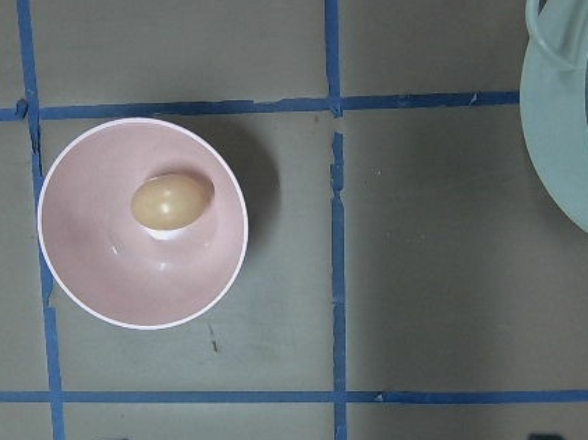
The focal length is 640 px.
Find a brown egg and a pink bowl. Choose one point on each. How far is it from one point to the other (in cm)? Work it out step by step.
Brown egg: pixel (169, 201), depth ≈ 47.6 cm
Pink bowl: pixel (135, 280), depth ≈ 50.1 cm
Offset across the image ≈ 6.8 cm
Depth offset = 50.1 - 47.6 = 2.5 cm
Straight-line distance = √(offset across the image² + depth offset²) = √(6.8² + 2.5²) = 7.2 cm
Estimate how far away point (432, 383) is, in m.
0.523
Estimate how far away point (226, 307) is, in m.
0.525
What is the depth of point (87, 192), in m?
0.486
